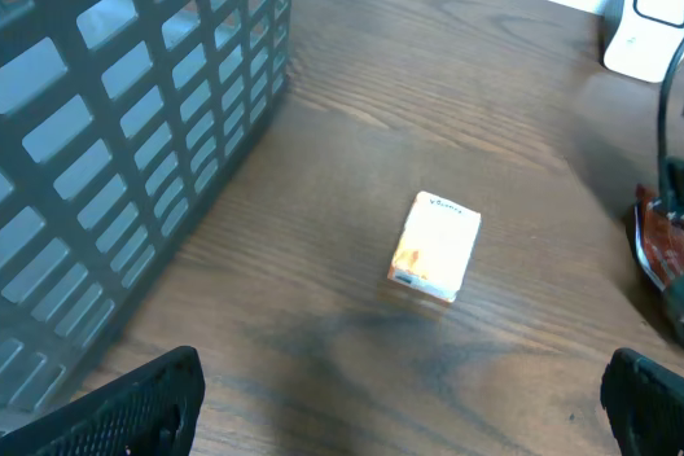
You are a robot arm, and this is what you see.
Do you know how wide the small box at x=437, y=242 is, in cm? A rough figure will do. I'd say 5 cm.
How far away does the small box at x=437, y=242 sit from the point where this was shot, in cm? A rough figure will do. Roughly 31 cm.
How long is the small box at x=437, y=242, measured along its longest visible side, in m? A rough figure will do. Maybe 0.07 m.
